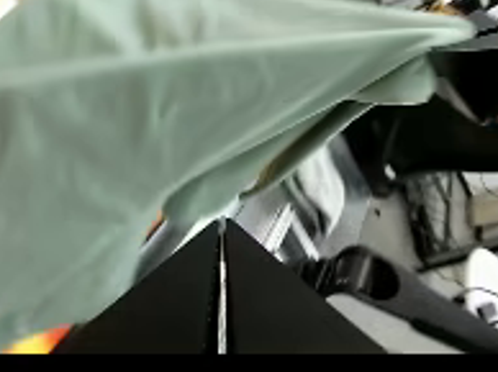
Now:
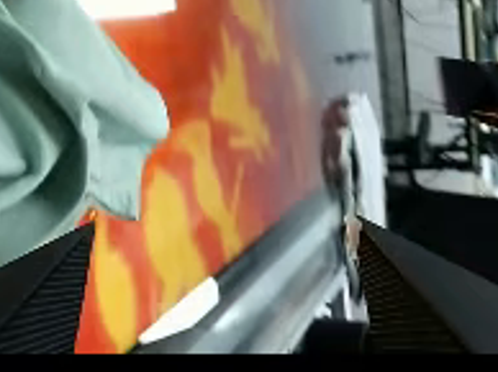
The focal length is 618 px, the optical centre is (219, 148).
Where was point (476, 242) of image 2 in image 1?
[462, 116]
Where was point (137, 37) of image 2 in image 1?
out of view
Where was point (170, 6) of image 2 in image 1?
out of view
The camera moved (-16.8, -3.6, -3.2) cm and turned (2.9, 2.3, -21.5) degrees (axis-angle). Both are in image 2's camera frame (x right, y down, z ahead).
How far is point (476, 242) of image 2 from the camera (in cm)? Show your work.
Match in image 1: (462, 116)
Lens distortion: small
With the camera's turn undone = (462, 116) rotated by (-2.9, -2.3, 21.5) degrees = (424, 232)
Parallax in x = 424 − 476 = -52 px
Pixels from centre = 424 − 219 = 205 px
Depth = (focal length × move right − pixels from centre × move ahead) ÷ parallax = (618 × (-16.8) − 205 × (-3.2)) ÷ (-52) = (-10382.4 − (-656)) ÷ (-52) = -9726.4 ÷ (-52) = 187.0 cm
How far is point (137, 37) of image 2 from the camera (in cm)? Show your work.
Match in image 1: out of view, so can't triangulate
Depth by eye ≈ 50.5 cm
